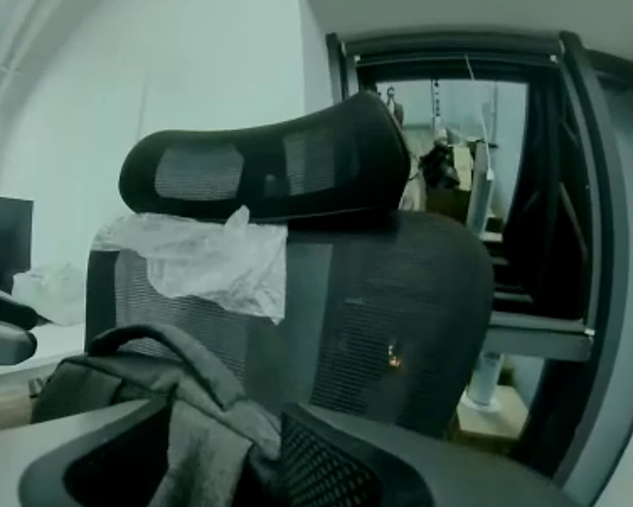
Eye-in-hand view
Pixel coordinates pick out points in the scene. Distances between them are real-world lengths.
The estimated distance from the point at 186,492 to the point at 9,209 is 1.072m.
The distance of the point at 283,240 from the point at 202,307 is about 0.115m.
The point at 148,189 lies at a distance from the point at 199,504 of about 0.347m.
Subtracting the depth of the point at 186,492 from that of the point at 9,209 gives 0.365m.
